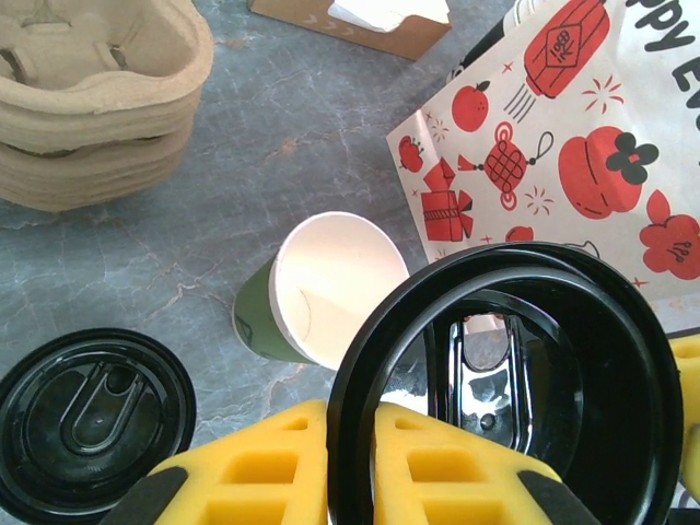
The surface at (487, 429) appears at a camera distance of 11.6 centimetres.
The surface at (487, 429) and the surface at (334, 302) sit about 19.4 centimetres from each other.
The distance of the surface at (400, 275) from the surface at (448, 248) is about 15.4 centimetres.
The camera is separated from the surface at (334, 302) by 30.3 centimetres.
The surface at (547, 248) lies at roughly 9.7 centimetres from the camera.
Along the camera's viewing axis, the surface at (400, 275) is 25.9 centimetres out.
